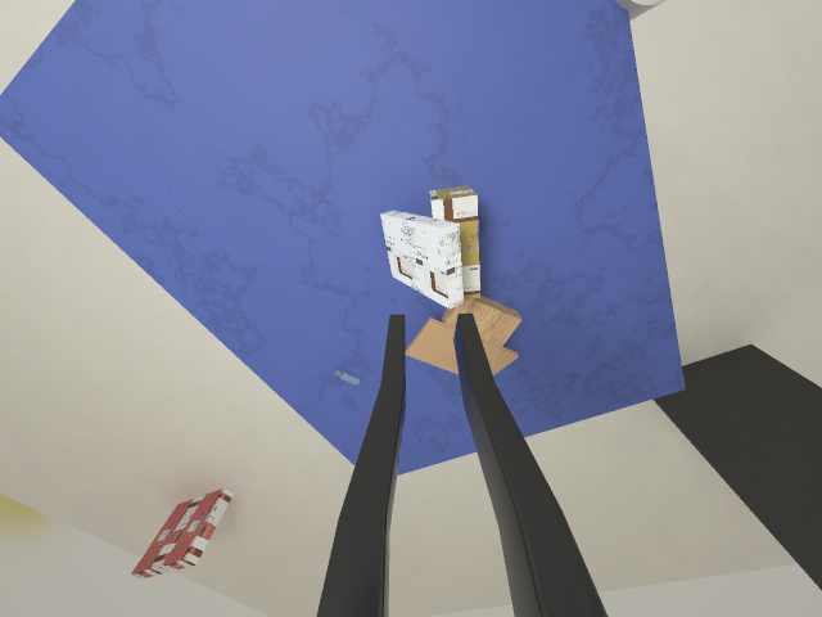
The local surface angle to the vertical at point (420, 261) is 34 degrees.
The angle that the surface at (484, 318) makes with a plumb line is 90 degrees.
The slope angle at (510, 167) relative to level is 0 degrees.
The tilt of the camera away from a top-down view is 30 degrees.
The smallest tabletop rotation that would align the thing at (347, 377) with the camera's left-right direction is 29 degrees.
